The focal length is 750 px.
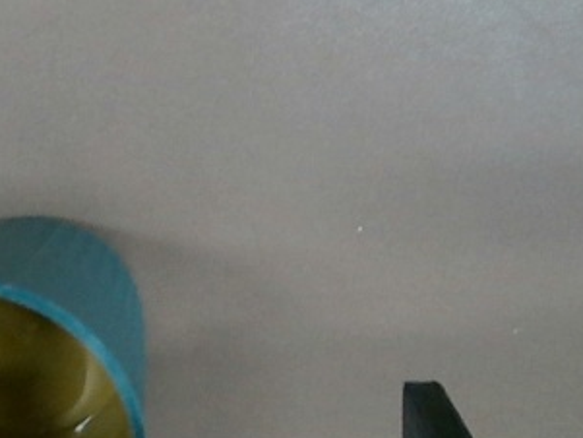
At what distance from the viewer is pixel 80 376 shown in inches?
9.65

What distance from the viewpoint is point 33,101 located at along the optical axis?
23.7 cm

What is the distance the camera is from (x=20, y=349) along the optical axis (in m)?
0.241

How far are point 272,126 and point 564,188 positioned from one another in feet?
0.350

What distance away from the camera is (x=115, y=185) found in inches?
9.67

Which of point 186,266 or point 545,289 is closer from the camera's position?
point 186,266

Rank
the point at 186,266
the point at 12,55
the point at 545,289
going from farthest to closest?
the point at 545,289, the point at 186,266, the point at 12,55

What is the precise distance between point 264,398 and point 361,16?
134 mm

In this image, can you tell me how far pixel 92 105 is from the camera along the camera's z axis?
24.0cm

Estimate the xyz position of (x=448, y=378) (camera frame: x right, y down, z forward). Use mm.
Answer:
(54, 55, 276)

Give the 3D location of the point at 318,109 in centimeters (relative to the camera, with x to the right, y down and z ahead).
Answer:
(0.9, -3.7, 25.3)

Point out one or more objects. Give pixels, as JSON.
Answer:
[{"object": "cup", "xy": [24, 314]}]

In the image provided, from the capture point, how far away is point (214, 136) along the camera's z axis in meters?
0.249

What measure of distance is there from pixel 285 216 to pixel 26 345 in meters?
0.094

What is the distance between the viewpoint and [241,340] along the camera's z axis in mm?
261

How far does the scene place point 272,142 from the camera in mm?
252

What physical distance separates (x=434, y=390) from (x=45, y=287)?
0.089 m
